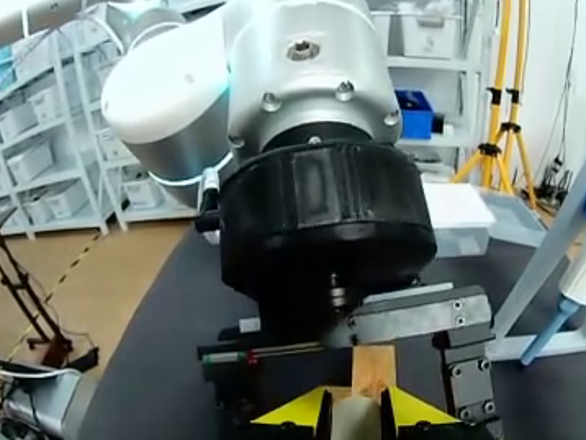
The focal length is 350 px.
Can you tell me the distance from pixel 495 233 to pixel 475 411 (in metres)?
0.413

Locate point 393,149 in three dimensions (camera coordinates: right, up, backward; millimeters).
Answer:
(28, 20, -93)

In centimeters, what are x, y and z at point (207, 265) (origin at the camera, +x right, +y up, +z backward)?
(-14.4, -7.2, -55.7)

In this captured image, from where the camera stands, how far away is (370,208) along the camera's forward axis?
8.3cm

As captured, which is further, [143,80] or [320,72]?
[143,80]

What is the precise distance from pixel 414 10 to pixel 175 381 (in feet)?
5.374

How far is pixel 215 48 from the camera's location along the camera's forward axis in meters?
0.215

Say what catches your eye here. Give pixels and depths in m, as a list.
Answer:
- white pipette [573,277]: 0.172 m

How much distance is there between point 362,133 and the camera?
0.534 ft

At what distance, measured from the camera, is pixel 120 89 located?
0.683 ft

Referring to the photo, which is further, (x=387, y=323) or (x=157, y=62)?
(x=157, y=62)

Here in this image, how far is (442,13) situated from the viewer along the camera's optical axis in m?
1.238

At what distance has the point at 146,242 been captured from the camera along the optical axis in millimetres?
2177

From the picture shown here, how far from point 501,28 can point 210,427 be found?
172.6 centimetres

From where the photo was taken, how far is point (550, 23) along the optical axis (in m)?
1.528

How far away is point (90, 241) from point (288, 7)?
2707 mm

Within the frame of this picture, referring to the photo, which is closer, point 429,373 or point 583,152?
point 429,373

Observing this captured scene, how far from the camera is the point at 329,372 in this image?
350mm
